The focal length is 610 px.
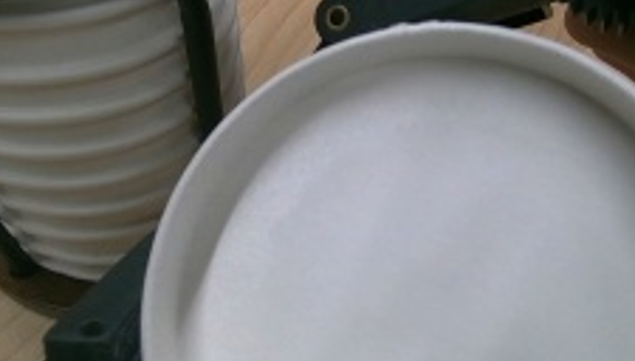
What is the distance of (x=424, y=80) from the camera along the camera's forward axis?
0.235 feet

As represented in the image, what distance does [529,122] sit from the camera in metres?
0.07

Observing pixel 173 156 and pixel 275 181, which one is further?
pixel 173 156

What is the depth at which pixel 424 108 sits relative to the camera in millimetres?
72

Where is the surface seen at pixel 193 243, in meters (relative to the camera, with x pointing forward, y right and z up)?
(0.075, -0.015, -0.008)

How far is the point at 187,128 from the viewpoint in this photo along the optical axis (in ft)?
0.54

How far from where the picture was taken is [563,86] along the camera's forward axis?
0.225 feet

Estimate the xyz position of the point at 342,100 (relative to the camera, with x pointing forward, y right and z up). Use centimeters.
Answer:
(7.3, 0.3, 0.9)

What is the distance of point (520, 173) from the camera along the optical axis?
70 millimetres

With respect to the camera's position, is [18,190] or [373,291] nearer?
[373,291]

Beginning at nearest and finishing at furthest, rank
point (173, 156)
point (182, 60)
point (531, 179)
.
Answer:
point (531, 179) < point (182, 60) < point (173, 156)

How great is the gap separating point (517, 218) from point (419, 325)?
1.7 cm

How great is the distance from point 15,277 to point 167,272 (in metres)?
0.15

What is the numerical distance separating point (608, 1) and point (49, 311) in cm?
18.4

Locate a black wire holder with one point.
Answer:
(193, 21)

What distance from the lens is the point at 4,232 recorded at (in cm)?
18.7

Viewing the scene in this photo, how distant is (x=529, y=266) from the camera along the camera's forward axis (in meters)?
0.07
